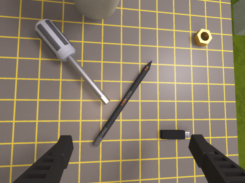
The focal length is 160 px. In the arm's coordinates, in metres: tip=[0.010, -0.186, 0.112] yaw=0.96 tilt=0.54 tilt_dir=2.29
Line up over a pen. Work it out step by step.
Pen: at (121, 105)
Going straight down, the gripper lands at: (122, 131)
Offset right in the image ≈ -0.002 m
Offset up in the image ≈ 0.033 m
Image right, in the arm's axes = (cos(yaw), sin(yaw)) = (cos(0.96), sin(0.96)) = (0.574, 0.819)
Image up, in the arm's axes = (-sin(yaw), cos(yaw)) = (-0.819, 0.574)
Move = offset right × image right + offset up × image up = -0.002 × (0.574, 0.819) + 0.033 × (-0.819, 0.574) = (-0.028, 0.017) m
New position = tip + move = (0.010, -0.186) + (-0.028, 0.017) = (-0.018, -0.169) m
Distance to move = √((-0.028)² + 0.017²) = 0.033 m
Already lined up (within 0.02 m)? 0.033 ≥ 0.02, so no
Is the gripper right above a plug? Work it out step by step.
Plug: at (174, 134)
Going straight down, the gripper lands at: (122, 131)
Offset right in the image ≈ 0.064 m
Offset up in the image ≈ -0.005 m
Image right, in the arm's axes = (cos(yaw), sin(yaw)) = (cos(0.96), sin(0.96)) = (0.574, 0.819)
Image up, in the arm's axes = (-sin(yaw), cos(yaw)) = (-0.819, 0.574)
Move = offset right × image right + offset up × image up = 0.064 × (0.574, 0.819) + (-0.005) × (-0.819, 0.574) = (0.041, 0.050) m
New position = tip + move = (0.010, -0.186) + (0.041, 0.050) = (0.051, -0.136) m
Distance to move = √(0.041² + 0.050²) = 0.065 m
Lined up (within 0.02 m)? 0.065 ≥ 0.02, so no
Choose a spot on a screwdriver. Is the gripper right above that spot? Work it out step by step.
Screwdriver: at (65, 52)
Going straight down, the gripper lands at: (122, 131)
Offset right in the image ≈ -0.065 m
Offset up in the image ≈ 0.090 m
Image right, in the arm's axes = (cos(yaw), sin(yaw)) = (cos(0.96), sin(0.96)) = (0.574, 0.819)
Image up, in the arm's axes = (-sin(yaw), cos(yaw)) = (-0.819, 0.574)
Move = offset right × image right + offset up × image up = -0.065 × (0.574, 0.819) + 0.090 × (-0.819, 0.574) = (-0.111, -0.002) m
New position = tip + move = (0.010, -0.186) + (-0.111, -0.002) = (-0.101, -0.188) m
Distance to move = √((-0.111)² + (-0.002)²) = 0.111 m
Lined up (within 0.02 m)? 0.111 ≥ 0.02, so no
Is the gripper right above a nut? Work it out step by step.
Nut: at (205, 35)
Going straight down, the gripper lands at: (122, 131)
Offset right in the image ≈ 0.116 m
Offset up in the image ≈ 0.126 m
Image right, in the arm's axes = (cos(yaw), sin(yaw)) = (cos(0.96), sin(0.96)) = (0.574, 0.819)
Image up, in the arm's axes = (-sin(yaw), cos(yaw)) = (-0.819, 0.574)
Move = offset right × image right + offset up × image up = 0.116 × (0.574, 0.819) + 0.126 × (-0.819, 0.574) = (-0.037, 0.167) m
New position = tip + move = (0.010, -0.186) + (-0.037, 0.167) = (-0.027, -0.019) m
Distance to move = √((-0.037)² + 0.167²) = 0.171 m
Lined up (within 0.02 m)? 0.171 ≥ 0.02, so no
